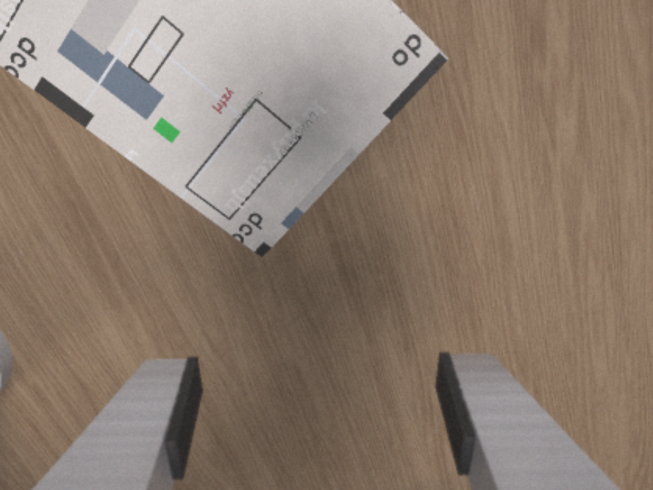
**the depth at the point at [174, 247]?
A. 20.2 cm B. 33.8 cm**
B. 33.8 cm

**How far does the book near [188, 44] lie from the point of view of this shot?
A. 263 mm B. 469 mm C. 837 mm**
A. 263 mm

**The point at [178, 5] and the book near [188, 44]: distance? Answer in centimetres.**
1.5 cm

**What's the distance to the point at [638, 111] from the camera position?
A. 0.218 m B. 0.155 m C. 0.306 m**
C. 0.306 m

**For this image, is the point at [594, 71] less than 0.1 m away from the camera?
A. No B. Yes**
A. No

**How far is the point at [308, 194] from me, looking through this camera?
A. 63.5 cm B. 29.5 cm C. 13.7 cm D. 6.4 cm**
B. 29.5 cm

